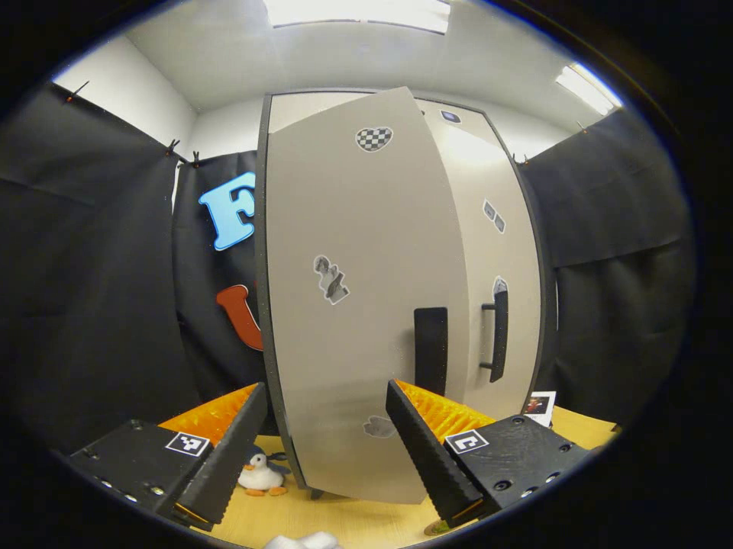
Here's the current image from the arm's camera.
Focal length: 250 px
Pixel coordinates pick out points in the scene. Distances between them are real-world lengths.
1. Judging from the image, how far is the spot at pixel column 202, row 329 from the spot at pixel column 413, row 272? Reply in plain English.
They're about 84.0 cm apart.
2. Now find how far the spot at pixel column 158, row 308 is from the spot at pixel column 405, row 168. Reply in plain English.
83.3 cm or so.
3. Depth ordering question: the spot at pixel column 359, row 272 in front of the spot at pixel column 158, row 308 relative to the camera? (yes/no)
yes
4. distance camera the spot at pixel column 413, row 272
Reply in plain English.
I'd estimate 24.6 cm.
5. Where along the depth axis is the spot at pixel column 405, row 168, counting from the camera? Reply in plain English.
Maybe 24.5 cm.
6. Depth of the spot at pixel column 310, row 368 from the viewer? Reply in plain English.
That's 28.3 cm.
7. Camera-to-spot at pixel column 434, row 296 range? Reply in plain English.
Roughly 23.8 cm from the viewpoint.
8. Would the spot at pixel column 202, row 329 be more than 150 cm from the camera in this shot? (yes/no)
no
